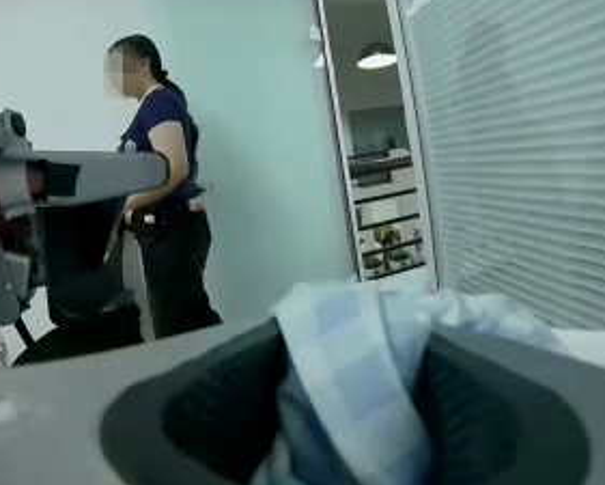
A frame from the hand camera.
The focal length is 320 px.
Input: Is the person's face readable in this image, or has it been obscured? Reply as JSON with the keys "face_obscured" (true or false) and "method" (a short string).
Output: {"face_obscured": true, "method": "pixelation"}
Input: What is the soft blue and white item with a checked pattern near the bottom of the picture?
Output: It is a piece of checked cloth.
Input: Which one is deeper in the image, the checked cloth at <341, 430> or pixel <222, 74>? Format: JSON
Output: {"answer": "pixel <222, 74>"}
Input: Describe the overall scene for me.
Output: This is an indoor room seen from a low camera, with a checked blue and white cloth between dark gripper parts in the foreground. A person in a dark blue top and dark trousers stands on the left, near some grey equipment. Behind are pale walls, a narrow opening into another area and a window or panel with blinds on the right.
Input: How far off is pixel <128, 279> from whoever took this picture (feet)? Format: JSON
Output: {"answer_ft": 5.5}
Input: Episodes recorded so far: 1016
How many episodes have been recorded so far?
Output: 1016 episodes
